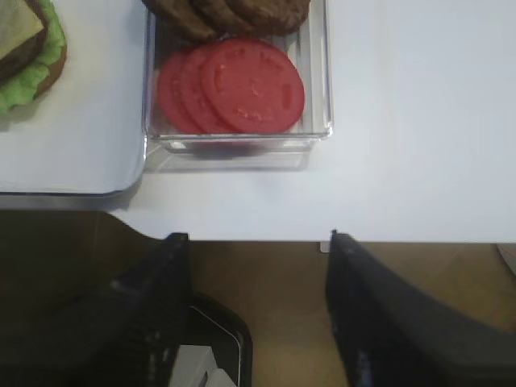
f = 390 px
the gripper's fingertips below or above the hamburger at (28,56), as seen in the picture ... below
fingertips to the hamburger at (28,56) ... 27.3cm
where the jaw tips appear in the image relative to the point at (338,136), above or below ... below
